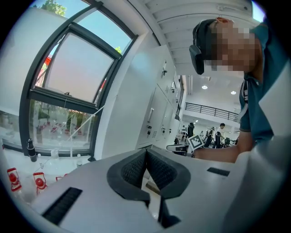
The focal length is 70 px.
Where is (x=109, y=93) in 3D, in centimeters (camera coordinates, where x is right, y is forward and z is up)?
(-51.1, 85.7, 30.7)

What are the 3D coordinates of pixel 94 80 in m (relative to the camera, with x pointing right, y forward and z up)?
(-0.803, 0.842, 0.540)

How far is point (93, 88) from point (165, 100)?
3.520ft

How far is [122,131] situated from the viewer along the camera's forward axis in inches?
22.19

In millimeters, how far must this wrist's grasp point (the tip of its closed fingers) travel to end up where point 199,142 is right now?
278

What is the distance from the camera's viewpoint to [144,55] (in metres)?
0.619

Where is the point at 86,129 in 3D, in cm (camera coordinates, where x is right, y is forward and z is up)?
(-92.5, 84.3, -22.0)

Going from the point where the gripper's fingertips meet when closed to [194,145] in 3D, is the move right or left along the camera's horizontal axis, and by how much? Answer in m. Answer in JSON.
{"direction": "right", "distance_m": 0.208}

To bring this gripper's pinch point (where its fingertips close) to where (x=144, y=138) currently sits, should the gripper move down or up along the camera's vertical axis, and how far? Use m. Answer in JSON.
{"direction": "down", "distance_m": 0.129}

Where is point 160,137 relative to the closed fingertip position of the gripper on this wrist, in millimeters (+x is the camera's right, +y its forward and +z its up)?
(174, 722, -231)

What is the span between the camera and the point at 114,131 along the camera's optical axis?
0.629m

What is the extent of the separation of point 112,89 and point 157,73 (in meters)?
0.634

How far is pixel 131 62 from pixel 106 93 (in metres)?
0.530

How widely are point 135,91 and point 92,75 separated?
0.853 meters

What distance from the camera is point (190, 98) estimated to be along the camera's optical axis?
221.45 inches

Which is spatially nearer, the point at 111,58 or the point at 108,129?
the point at 108,129

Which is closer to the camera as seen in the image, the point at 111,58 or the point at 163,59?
the point at 163,59

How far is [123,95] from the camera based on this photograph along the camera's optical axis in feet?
2.130

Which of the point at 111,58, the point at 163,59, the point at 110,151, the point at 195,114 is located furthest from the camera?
the point at 195,114

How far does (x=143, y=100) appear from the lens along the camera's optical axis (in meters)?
0.495

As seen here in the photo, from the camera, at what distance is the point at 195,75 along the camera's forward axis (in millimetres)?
1555

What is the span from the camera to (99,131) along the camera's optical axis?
81.2cm

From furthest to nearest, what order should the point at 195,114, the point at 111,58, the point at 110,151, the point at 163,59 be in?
the point at 195,114
the point at 111,58
the point at 110,151
the point at 163,59

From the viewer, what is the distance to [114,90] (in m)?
0.777

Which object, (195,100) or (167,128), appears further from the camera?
(195,100)

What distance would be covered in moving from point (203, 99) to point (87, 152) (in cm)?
752.8

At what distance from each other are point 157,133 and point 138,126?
1.106ft
